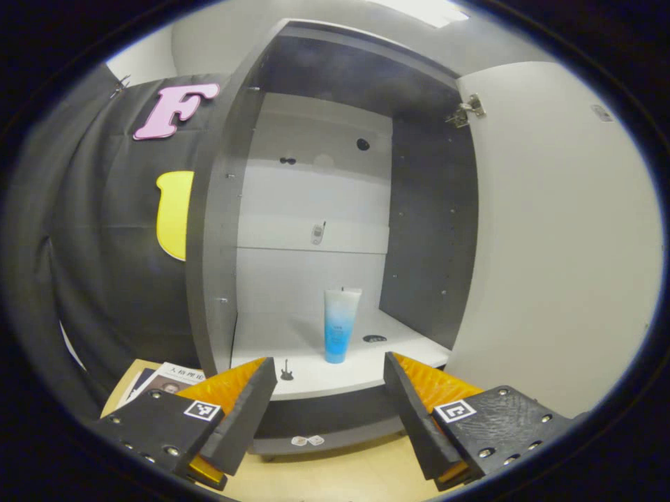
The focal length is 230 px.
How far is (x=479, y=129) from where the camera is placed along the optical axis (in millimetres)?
263

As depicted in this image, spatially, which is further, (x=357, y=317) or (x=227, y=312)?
(x=357, y=317)

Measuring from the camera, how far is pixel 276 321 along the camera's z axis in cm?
44.8

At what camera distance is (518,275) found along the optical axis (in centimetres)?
22.4

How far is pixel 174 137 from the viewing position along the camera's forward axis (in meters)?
0.563

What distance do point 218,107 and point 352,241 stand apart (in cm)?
45.0

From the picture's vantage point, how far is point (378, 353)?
33.6cm

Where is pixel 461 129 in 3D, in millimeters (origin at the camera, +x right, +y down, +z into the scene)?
(247, -267, 321)

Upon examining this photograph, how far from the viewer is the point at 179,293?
599 mm

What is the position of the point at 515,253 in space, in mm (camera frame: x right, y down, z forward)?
(246, 3, 232)

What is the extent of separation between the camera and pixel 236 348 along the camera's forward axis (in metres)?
0.305

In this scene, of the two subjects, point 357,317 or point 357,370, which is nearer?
point 357,370

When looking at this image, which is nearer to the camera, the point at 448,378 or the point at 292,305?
the point at 448,378

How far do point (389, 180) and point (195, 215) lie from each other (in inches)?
20.90

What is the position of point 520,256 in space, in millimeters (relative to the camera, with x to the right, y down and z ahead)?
(249, 7, 223)

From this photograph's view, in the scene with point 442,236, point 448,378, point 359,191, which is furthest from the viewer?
point 359,191

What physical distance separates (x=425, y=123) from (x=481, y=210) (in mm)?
304

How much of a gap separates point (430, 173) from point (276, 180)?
13.53 inches

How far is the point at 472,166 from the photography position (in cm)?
31.2

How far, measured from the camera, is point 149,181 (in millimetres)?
540

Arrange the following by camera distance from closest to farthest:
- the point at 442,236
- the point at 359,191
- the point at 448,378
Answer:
the point at 448,378
the point at 442,236
the point at 359,191

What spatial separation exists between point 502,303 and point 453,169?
28.4cm

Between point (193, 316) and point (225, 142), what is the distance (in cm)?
18.8
